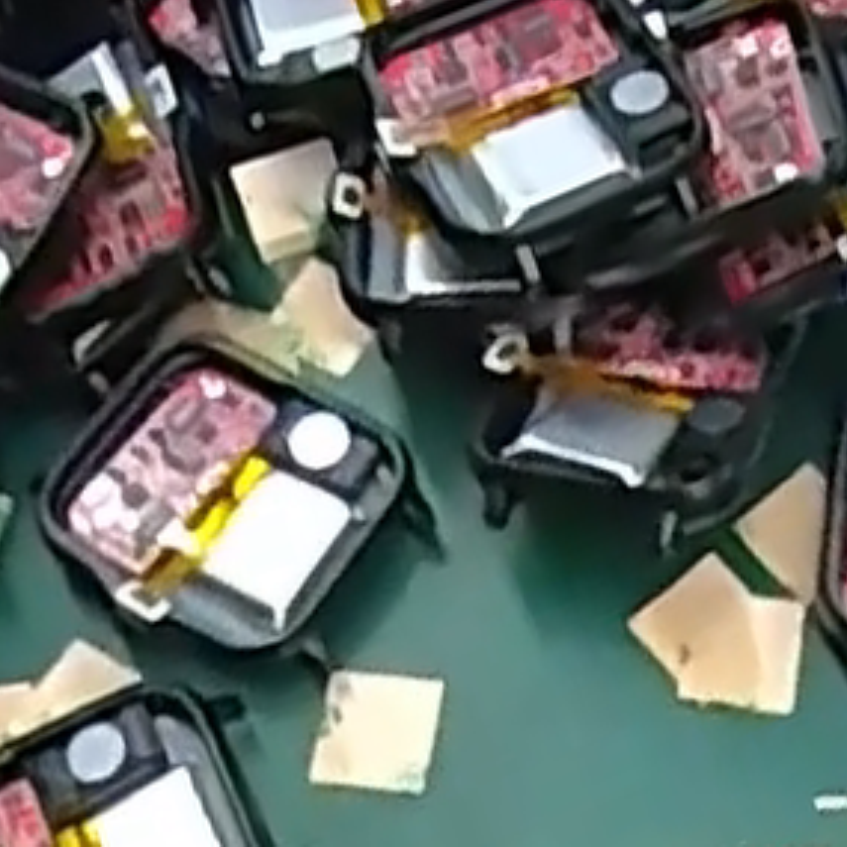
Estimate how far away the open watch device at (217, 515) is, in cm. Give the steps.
Edge pixels: (119, 383), (328, 596)
Real size ≈ 4.0 cm
Size in the image = √((328 - 119)² + (596 - 383)²) = 298 px
Focal length ≈ 2000 px
Depth = focal length · real size / size in the image = 2000 · 4.0 / 298 = 26.8 cm
